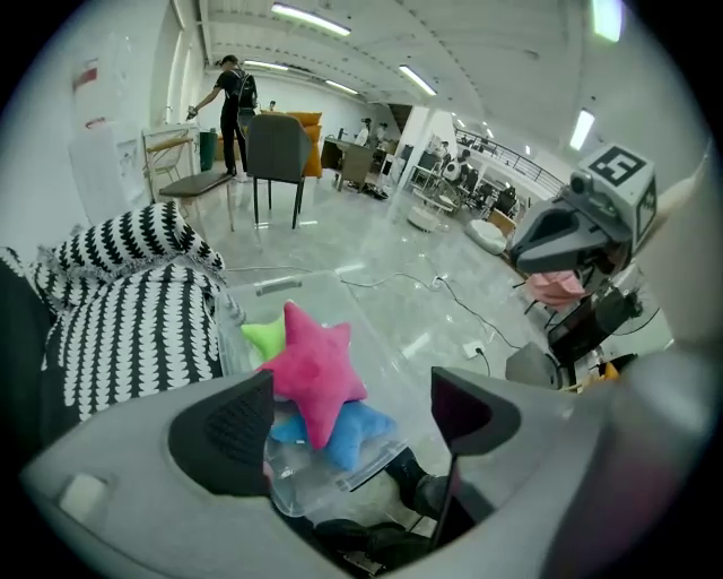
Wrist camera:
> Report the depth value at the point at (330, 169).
It's about 3.064 m away.
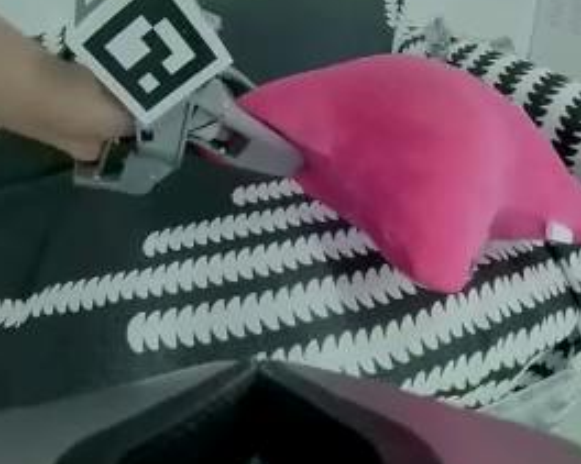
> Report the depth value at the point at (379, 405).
It's about 0.081 m away.
